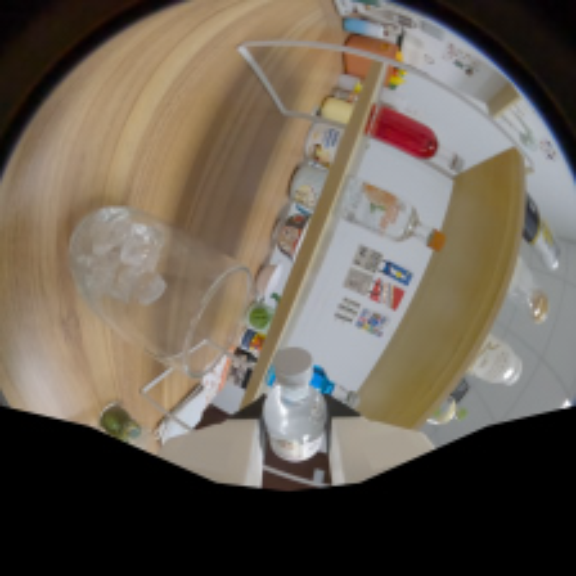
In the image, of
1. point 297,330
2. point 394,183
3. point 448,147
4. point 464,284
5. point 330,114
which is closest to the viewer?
point 464,284

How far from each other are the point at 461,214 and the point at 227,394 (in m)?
3.00

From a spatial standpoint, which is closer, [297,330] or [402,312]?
[402,312]

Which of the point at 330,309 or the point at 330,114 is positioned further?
the point at 330,309

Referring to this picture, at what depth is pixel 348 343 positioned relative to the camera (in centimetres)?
208.8

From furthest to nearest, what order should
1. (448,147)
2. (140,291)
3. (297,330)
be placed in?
(297,330) → (448,147) → (140,291)

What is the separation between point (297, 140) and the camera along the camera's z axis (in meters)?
0.43

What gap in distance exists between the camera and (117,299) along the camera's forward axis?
0.08 m

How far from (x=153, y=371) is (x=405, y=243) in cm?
200.4

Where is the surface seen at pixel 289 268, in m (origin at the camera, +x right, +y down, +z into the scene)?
(0.010, -0.191, 2.052)

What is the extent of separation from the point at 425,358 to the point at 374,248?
70.51 inches

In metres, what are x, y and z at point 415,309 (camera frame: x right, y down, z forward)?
(0.188, 0.030, 0.295)

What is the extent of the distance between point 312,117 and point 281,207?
279 mm

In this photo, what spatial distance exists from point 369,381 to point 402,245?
175.6 cm

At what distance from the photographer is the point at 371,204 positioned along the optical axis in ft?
0.49

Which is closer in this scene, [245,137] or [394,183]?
[245,137]

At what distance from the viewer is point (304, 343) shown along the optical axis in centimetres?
219.4

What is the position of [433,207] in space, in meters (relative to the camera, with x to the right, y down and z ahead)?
(1.313, -0.749, 1.619)

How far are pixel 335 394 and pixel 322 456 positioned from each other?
3.21 metres

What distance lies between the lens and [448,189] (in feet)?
5.02

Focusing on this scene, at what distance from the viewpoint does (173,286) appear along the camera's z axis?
80mm

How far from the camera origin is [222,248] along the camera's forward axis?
357 mm

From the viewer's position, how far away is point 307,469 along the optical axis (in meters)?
2.21
